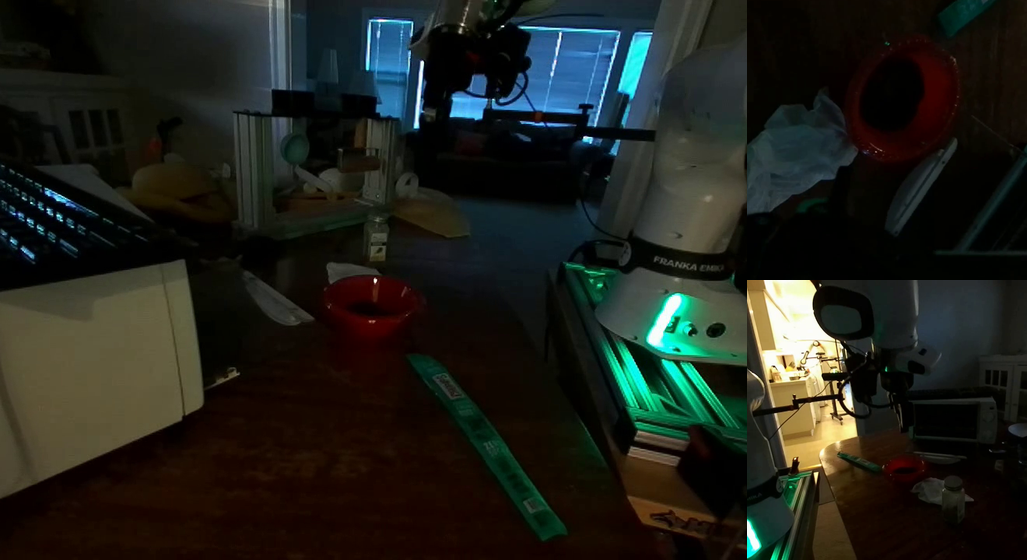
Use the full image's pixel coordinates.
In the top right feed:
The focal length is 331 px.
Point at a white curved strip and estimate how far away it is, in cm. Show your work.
Location: (921, 187)
Opposite edges: (907, 176), (928, 190)
Span in the image = √((928 − 907)² + (190 − 176)²) = 25 px
Physical span ≈ 3.5 cm
Distance = focal length × physical span / span in the image = 331 × 3.5 / 25 = 46.3 cm
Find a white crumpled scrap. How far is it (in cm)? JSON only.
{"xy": [795, 155], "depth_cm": 37.1}
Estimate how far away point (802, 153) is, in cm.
37.4
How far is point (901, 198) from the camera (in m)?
0.46
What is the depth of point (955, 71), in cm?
37.7
